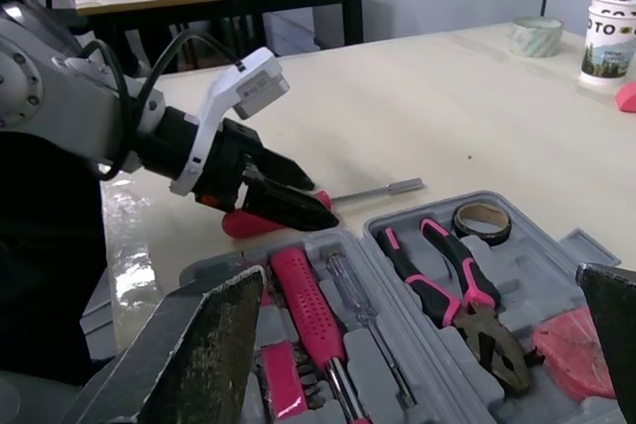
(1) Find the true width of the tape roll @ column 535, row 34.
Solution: 0.07 m.
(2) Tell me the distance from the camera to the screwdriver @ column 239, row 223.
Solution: 0.34 m.
